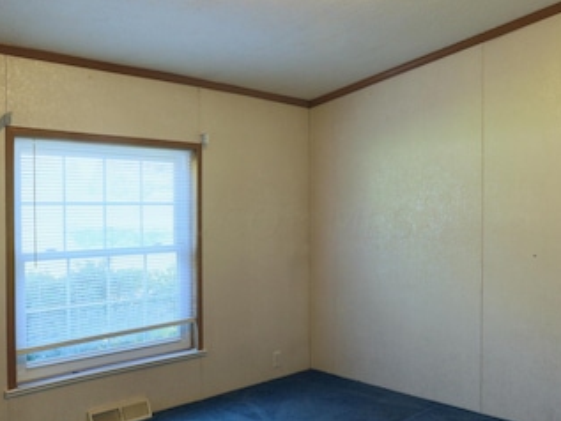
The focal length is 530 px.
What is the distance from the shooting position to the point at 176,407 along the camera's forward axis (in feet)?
13.1

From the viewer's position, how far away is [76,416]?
354cm

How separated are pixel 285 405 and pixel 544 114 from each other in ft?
9.15

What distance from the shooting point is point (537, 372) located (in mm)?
3465

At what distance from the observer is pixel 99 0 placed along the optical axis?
288 centimetres

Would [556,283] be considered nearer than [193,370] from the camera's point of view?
Yes

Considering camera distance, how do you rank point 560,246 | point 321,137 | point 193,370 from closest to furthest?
point 560,246 < point 193,370 < point 321,137

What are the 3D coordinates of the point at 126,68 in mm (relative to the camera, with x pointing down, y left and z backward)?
(-1002, 1081, -3820)

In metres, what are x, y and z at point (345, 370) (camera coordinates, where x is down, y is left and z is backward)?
(1.44, -0.59, -4.72)

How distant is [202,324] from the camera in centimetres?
420

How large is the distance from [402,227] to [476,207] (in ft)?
2.17

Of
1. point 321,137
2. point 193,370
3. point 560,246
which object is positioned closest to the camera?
point 560,246

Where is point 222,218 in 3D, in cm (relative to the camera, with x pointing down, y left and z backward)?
(7, 47, -435)

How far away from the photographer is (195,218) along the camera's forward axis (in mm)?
4197

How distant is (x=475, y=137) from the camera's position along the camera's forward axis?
3.80 metres

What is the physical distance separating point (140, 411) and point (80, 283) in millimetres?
1012

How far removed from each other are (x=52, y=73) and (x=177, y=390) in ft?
7.93

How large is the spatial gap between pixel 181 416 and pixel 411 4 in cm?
318

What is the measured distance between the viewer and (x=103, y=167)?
373 centimetres

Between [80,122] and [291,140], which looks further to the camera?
[291,140]

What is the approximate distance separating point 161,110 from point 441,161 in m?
2.14

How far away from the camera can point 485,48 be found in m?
3.75

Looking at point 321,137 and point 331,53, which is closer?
point 331,53
